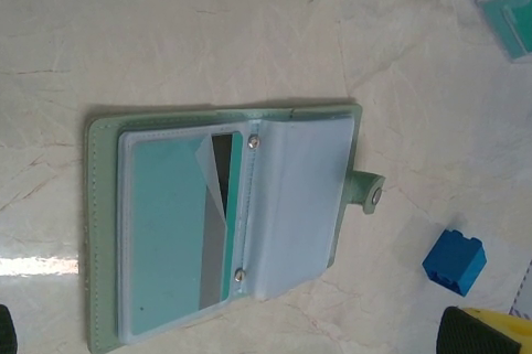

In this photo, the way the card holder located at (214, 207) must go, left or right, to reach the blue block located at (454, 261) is right.
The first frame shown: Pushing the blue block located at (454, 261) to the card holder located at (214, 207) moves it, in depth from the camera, closer
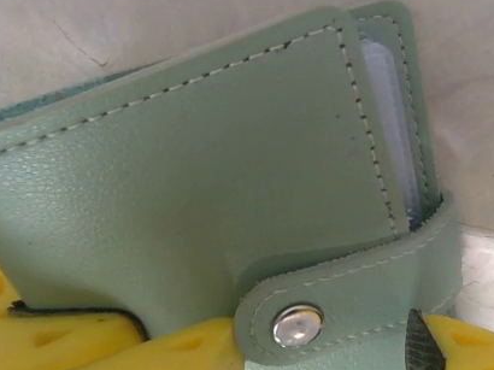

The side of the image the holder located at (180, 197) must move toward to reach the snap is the right.
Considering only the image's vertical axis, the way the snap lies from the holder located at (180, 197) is down.
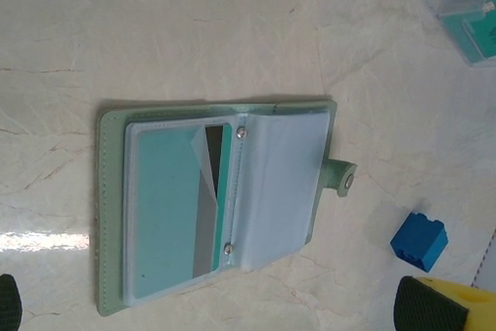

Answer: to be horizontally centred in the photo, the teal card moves right.
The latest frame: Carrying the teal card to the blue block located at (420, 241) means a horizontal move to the right in the frame.
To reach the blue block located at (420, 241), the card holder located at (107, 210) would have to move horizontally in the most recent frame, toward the right.
